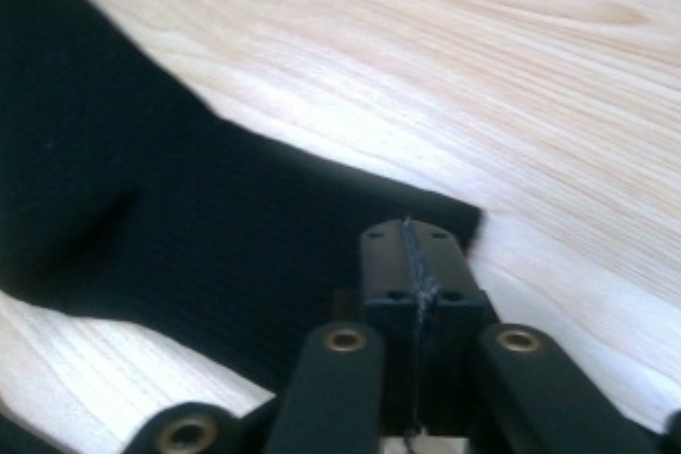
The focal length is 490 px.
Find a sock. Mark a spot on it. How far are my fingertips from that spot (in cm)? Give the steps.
Where the fingertips would meet: at (392, 270), depth ≈ 11.2 cm
Sock: at (174, 225), depth ≈ 16.3 cm
Forward = object depth − fingertip depth = 16.3 − 11.2 = 5.1 cm
Right of the fingertips ≈ -6.9 cm
Down from the fingertips ≈ -1.2 cm
Total distance = √(forward² + right² + down²) = √(5.1² + (-6.9)² + (-1.2)²) = 8.7 cm
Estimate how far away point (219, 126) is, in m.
0.179
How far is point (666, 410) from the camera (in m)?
0.123
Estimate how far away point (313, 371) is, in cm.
6.6
